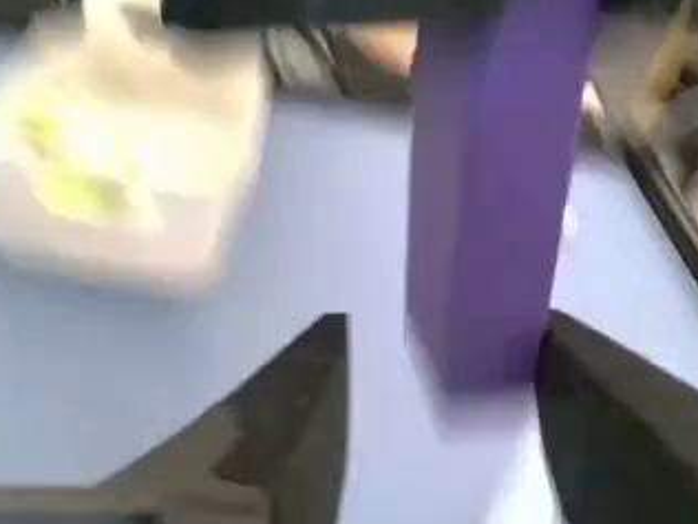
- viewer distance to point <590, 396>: 82 mm
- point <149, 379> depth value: 345 mm
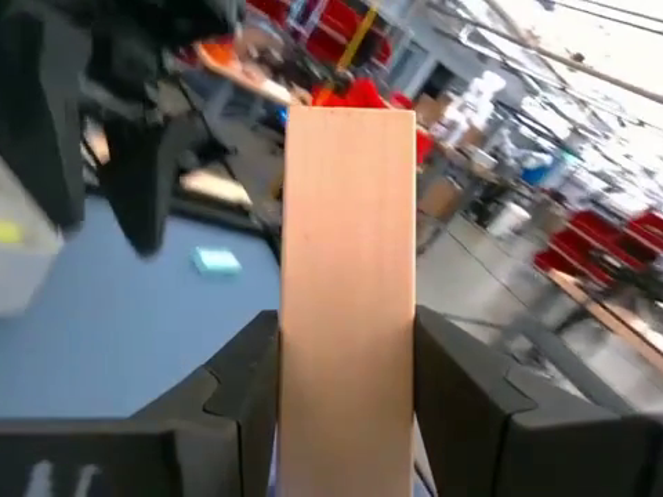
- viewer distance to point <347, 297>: 93 mm
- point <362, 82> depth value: 2794 mm
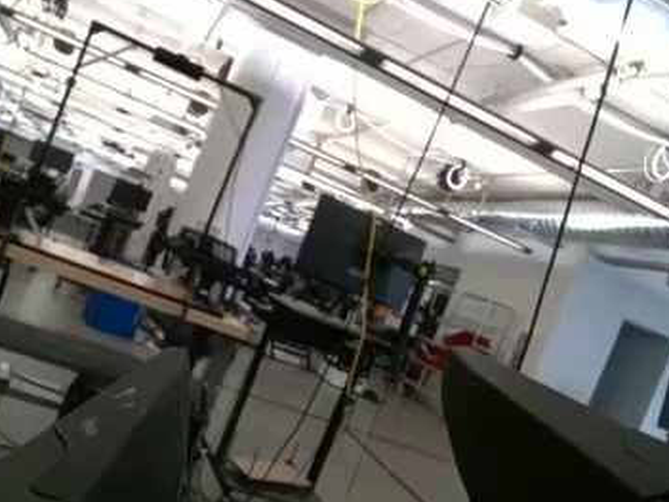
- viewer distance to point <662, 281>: 5071 mm
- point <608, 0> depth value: 3128 mm
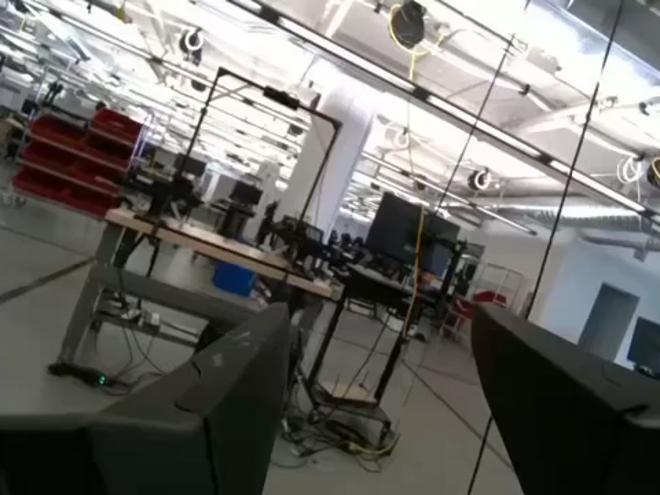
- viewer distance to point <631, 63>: 2694 mm
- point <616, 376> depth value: 66 mm
